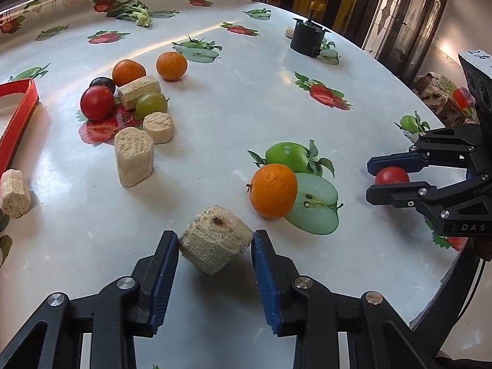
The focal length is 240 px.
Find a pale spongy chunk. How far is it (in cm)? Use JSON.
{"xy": [216, 235], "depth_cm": 11.1}
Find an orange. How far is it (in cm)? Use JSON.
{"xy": [272, 187], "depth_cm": 13.8}
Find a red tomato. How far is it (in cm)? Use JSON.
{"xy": [96, 102], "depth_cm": 18.8}
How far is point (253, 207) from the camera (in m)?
0.16
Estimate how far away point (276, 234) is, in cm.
15.3
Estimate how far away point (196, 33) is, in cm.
38.3
